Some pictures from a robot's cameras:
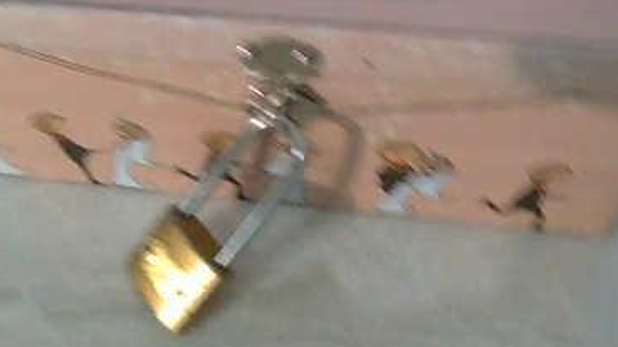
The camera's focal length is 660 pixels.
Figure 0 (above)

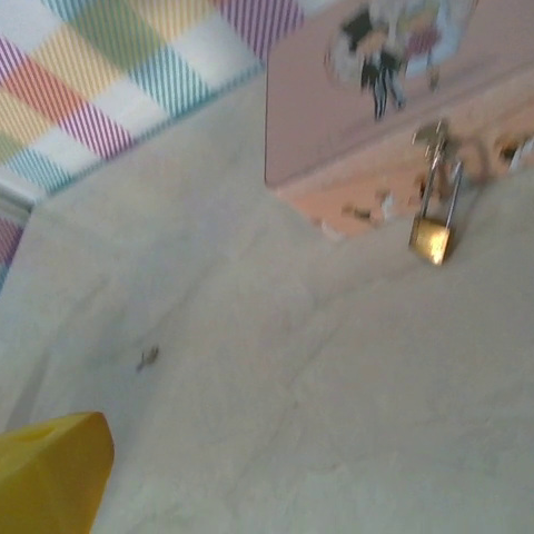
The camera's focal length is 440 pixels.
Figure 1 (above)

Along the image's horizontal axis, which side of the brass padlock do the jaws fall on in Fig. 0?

Right.

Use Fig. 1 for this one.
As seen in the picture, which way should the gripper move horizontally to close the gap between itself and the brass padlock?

Right.

